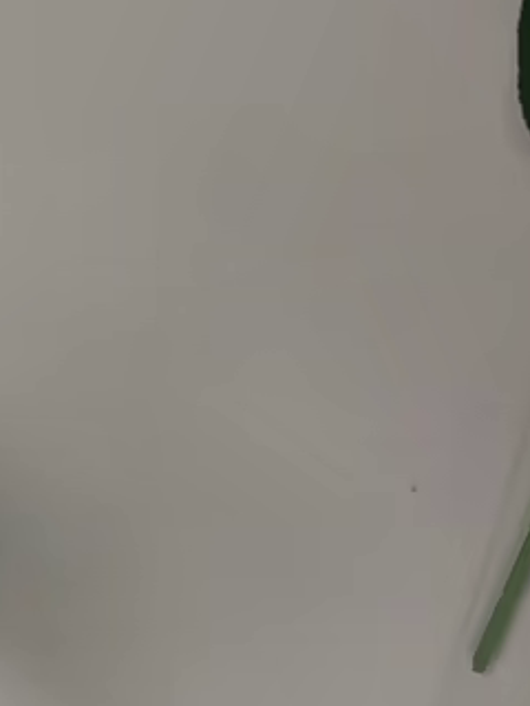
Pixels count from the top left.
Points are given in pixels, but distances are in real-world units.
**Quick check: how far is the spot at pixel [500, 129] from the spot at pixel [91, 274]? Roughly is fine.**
7 in

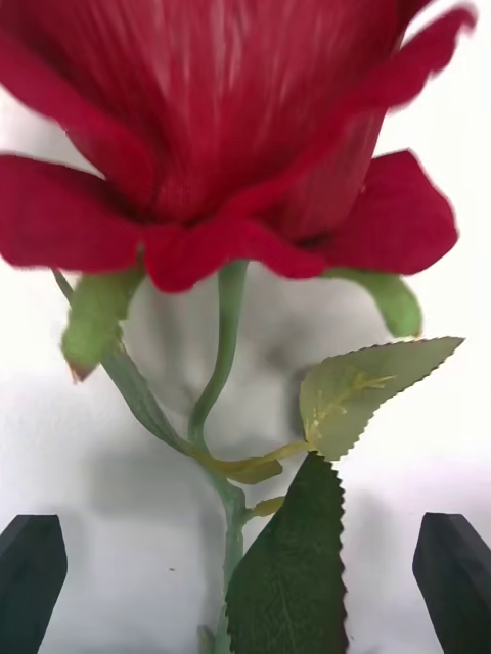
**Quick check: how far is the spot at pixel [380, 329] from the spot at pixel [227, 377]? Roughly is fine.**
2 in

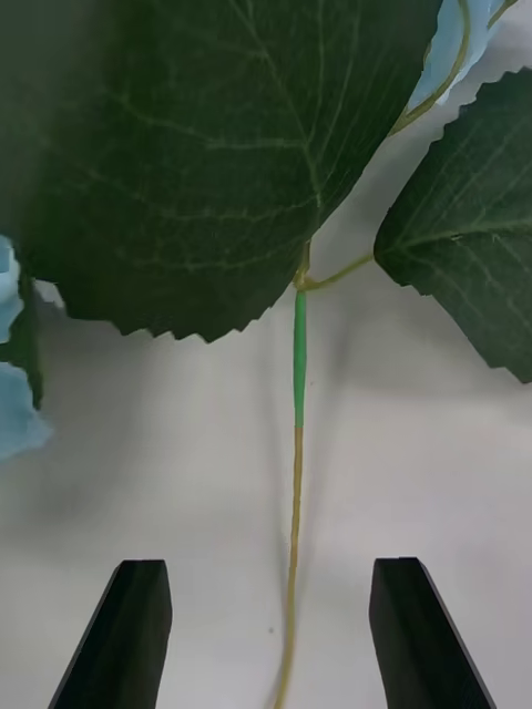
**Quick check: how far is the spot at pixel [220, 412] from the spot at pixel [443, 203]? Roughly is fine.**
4 in

